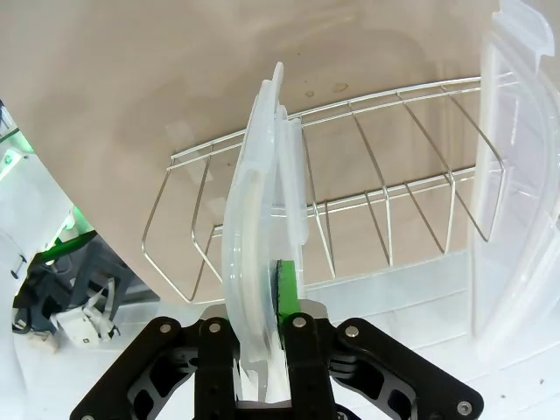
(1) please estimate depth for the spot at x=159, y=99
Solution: Roughly 8.6 inches
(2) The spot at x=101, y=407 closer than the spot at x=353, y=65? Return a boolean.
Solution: True
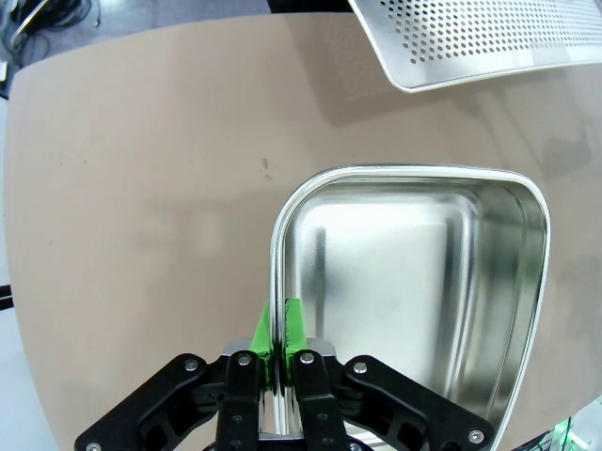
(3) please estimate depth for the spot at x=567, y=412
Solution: Roughly 14.4 inches
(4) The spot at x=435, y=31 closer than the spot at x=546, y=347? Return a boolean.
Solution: True
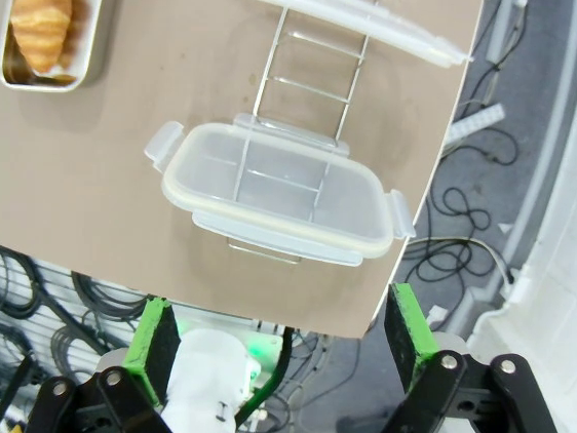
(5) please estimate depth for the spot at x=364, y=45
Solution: Roughly 14.1 inches
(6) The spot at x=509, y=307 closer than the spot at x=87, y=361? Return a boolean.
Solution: False
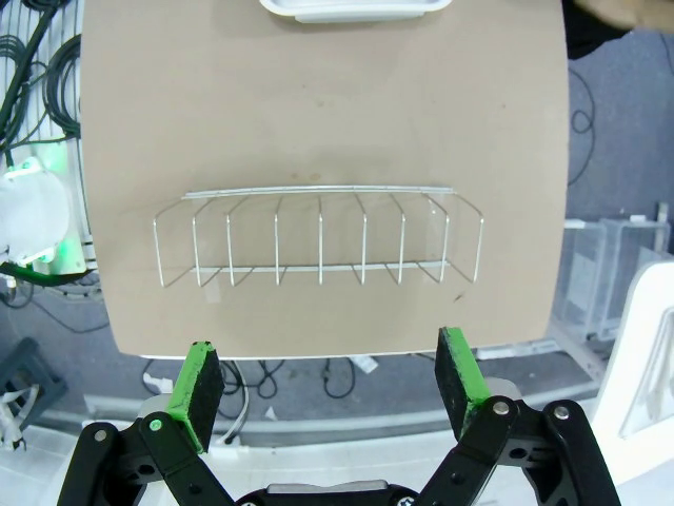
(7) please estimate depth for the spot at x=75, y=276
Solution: Roughly 22.2 inches
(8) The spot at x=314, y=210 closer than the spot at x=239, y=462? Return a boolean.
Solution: True
